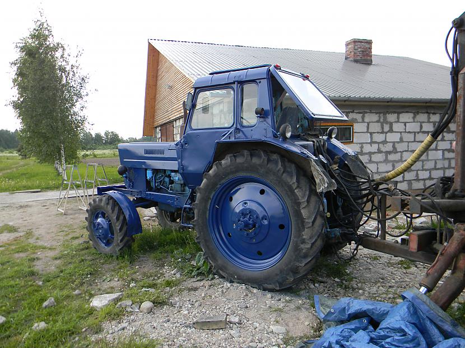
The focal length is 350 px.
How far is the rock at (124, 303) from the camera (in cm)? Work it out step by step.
Opposite edges: (116, 305), (132, 302)
Physical size: about 16.8 cm
Apparent size = sqrt((132 - 116)^2 + (305 - 302)^2) = 16 px
Distance = focal length * physical size / apparent size = 350 * 16.8 / 16 = 367.5 cm
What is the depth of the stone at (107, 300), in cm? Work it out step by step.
Opposite edges: (89, 303), (122, 295)
Physical size: about 36.8 cm
Apparent size = sqrt((122 - 89)^2 + (303 - 295)^2) = 34 px
Distance = focal length * physical size / apparent size = 350 * 36.8 / 34 = 378.8 cm
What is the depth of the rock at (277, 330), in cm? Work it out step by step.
Opposite edges: (270, 328), (286, 330)
Physical size: about 14.3 cm
Apparent size = sqrt((286 - 270)^2 + (330 - 328)^2) = 16 px
Distance = focal length * physical size / apparent size = 350 * 14.3 / 16 = 312.8 cm
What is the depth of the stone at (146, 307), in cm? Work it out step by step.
Opposite edges: (139, 307), (153, 307)
Physical size: about 14.4 cm
Apparent size = 153 - 139 = 14 px
Distance = focal length * physical size / apparent size = 350 * 14.4 / 14 = 360.0 cm
